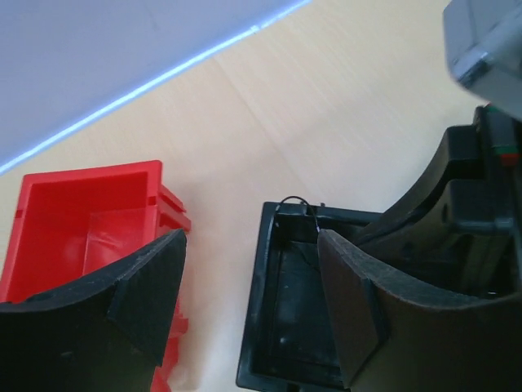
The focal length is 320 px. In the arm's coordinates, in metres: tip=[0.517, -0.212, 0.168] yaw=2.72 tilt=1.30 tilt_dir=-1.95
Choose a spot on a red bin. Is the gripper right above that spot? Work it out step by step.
Red bin: at (90, 173)
Going straight down, the gripper lands at: (269, 267)
Gap right in the image ≈ -0.141 m
Gap up in the image ≈ 0.076 m
Image right, in the arm's axes = (cos(yaw), sin(yaw)) = (cos(2.72), sin(2.72)) = (-0.912, 0.409)
Image up, in the arm's axes = (-sin(yaw), cos(yaw)) = (-0.409, -0.912)
Move = gap right * image right + gap up * image up = -0.141 * (-0.912, 0.409) + 0.076 * (-0.409, -0.912) = (0.098, -0.127) m
Target = tip + move = (0.517, -0.212) + (0.098, -0.127) = (0.615, -0.339) m
Distance to move = sqrt(0.098^2 + (-0.127)^2) = 0.160 m
Lined up (within 0.02 m)? 0.160 >= 0.02, so no
